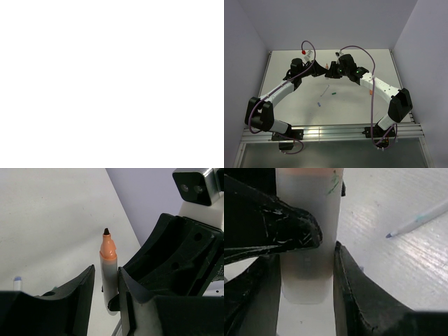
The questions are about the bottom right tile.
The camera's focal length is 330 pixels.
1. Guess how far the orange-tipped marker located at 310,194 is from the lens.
Approximately 11.0cm.
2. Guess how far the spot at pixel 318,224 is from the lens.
Approximately 12.0cm.
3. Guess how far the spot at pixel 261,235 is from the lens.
Approximately 11.8cm.
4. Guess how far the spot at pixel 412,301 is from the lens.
Approximately 35.6cm.
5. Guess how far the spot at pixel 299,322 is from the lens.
Approximately 45.7cm.
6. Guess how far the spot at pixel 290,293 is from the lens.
Approximately 15.1cm.
